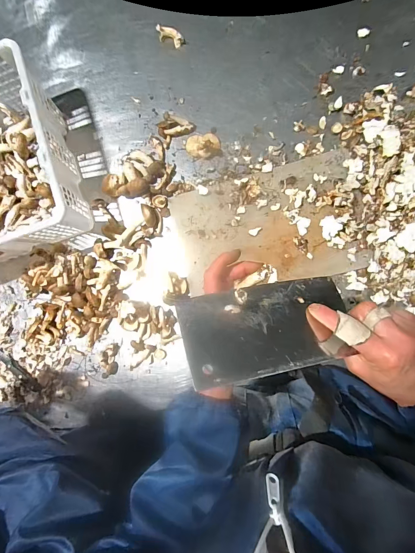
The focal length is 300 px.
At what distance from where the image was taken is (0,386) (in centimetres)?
68.2

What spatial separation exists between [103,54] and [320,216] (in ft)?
2.154

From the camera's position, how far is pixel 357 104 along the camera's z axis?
62.7cm

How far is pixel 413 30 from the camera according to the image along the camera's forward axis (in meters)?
0.638

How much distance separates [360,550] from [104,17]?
1046 millimetres

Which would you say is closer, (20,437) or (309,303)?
(309,303)

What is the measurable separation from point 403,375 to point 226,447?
200 mm

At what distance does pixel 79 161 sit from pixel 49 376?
500 millimetres

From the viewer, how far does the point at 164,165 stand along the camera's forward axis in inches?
25.94

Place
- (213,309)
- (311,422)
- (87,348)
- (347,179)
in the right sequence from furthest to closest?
1. (87,348)
2. (347,179)
3. (311,422)
4. (213,309)

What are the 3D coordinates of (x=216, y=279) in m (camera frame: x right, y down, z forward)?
(0.010, 0.003, 0.335)

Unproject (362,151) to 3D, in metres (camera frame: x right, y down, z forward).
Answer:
(0.319, -0.258, 0.609)

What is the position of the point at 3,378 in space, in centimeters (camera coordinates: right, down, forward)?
(-47.1, 23.5, 68.4)

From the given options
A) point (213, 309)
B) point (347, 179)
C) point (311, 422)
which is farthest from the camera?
point (347, 179)

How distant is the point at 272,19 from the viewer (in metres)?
0.665

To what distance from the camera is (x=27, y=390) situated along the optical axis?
0.673 m

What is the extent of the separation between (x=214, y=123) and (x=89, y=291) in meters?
0.467

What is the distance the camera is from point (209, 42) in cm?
69.0

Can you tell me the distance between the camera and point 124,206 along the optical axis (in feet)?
2.262

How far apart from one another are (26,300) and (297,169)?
67.5cm

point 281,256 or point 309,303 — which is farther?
point 281,256

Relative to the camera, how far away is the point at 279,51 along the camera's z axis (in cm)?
66.3
